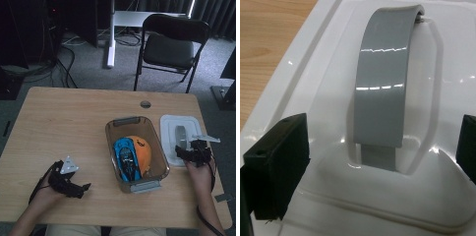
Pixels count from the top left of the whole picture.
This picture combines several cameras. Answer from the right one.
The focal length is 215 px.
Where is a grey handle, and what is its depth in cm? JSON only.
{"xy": [385, 93], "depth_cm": 10.1}
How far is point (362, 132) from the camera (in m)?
0.105
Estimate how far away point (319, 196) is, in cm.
11.6
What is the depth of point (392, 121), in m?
0.101
